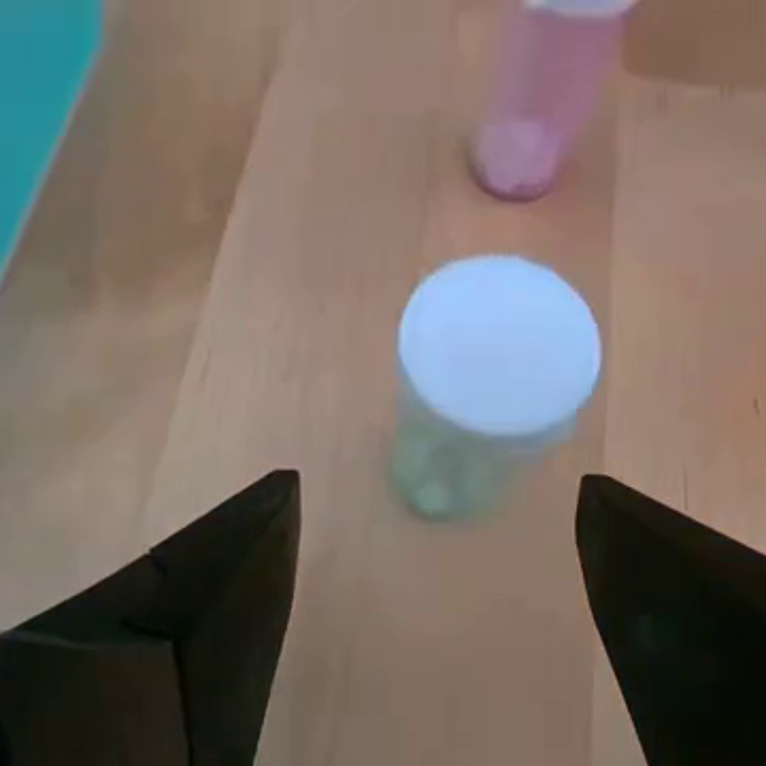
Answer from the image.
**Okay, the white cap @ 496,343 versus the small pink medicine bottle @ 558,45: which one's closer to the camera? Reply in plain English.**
Looks like the white cap.

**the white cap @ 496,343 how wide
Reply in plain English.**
About 0.027 metres across.

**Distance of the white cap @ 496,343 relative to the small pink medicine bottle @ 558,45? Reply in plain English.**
Roughly 0.073 metres.

